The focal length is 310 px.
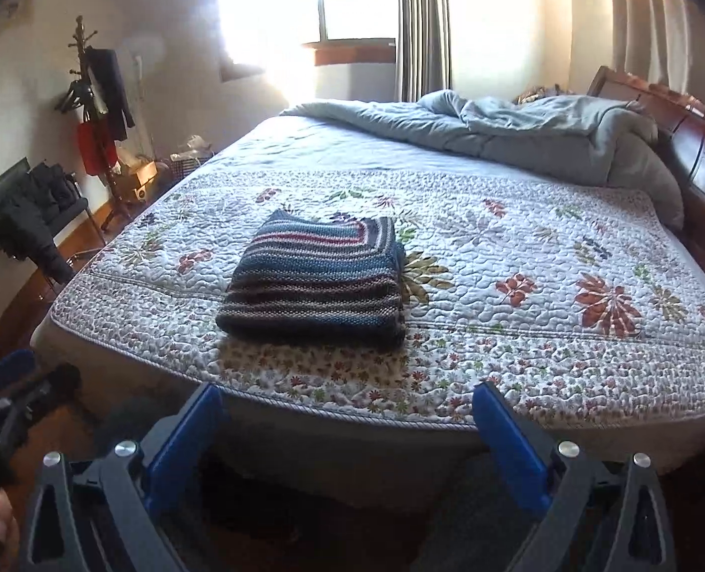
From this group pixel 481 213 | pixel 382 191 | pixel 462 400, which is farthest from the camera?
pixel 382 191

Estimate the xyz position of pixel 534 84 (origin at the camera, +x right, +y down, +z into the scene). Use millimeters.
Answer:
(1360, -1533, 1612)

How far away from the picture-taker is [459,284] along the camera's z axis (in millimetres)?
513

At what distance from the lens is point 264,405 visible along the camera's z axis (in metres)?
0.381

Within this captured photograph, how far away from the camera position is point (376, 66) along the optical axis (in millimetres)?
1800

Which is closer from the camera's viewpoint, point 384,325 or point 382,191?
point 384,325

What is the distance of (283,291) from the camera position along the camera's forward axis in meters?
0.441

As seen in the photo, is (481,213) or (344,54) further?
(344,54)

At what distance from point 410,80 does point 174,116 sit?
2.026 m

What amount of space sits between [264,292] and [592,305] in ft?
1.906

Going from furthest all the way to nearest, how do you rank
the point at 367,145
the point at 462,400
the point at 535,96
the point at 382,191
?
the point at 535,96, the point at 367,145, the point at 382,191, the point at 462,400

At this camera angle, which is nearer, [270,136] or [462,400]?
[462,400]

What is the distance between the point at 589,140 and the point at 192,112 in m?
2.782

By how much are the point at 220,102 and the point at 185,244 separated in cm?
211.0

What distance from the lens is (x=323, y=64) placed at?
1835mm

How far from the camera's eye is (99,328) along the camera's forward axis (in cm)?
46.4

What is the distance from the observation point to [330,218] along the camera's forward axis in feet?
2.385

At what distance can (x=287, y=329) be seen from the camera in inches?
16.48

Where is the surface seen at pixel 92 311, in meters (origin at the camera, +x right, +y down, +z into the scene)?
(-0.579, 0.049, 0.499)

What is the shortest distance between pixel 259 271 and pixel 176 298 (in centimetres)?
21.8

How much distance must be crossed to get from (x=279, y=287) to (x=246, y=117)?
7.612 feet

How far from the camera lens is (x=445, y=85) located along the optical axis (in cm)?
166.8

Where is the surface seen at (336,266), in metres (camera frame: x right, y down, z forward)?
(-0.025, -0.031, 0.469)
